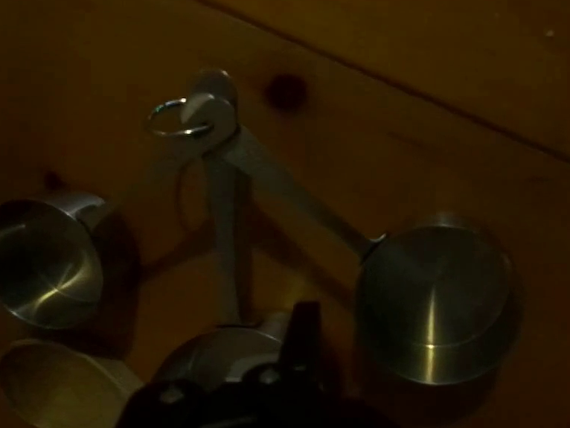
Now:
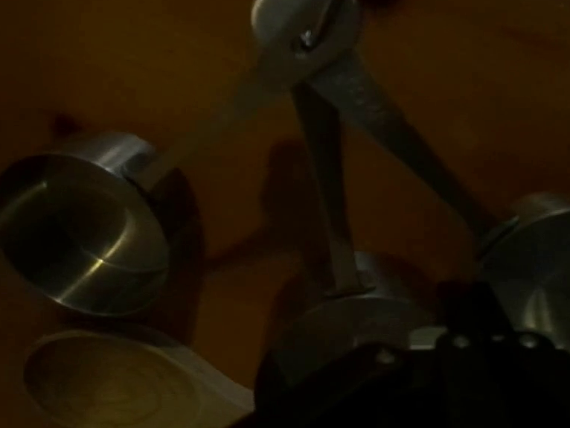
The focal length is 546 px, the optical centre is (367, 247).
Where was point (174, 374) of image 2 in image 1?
[111, 387]
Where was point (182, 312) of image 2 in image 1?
[124, 336]
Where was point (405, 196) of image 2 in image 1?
[307, 259]
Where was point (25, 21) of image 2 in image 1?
[32, 104]
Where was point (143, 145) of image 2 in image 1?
[102, 198]
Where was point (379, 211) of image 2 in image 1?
[284, 269]
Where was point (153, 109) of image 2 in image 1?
[113, 172]
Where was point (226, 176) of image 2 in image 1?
[164, 228]
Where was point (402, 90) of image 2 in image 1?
[303, 173]
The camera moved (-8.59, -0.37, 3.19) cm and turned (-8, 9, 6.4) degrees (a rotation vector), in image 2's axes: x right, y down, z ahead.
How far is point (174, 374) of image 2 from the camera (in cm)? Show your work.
Same point in image 1: (111, 387)
Lens distortion: small
With the camera's turn undone = (111, 387) rotated by (8, -9, -6.4) degrees = (22, 351)
Parallax in x = 22 - 174 = -152 px
Pixels from centre = 22 - 367 = -345 px
Depth = (focal length * move right - pixels from centre * move ahead) / parallax = (546 * (-8.59) - (-345) * 3.19) / (-152) = (-4690.14 - (-1100.55)) / (-152) = -3589.59 / (-152) = 23.6 cm
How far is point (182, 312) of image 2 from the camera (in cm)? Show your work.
Same point in image 1: (124, 336)
Lens distortion: small
With the camera's turn undone = (124, 336) rotated by (8, -9, -6.4) degrees = (26, 297)
Parallax in x = 26 - 182 = -156 px
Pixels from centre = 26 - 367 = -341 px
Depth = (focal length * move right - pixels from centre * move ahead) / parallax = (546 * (-8.59) - (-341) * 3.19) / (-156) = (-4690.14 - (-1087.79)) / (-156) = -3602.35 / (-156) = 23.1 cm
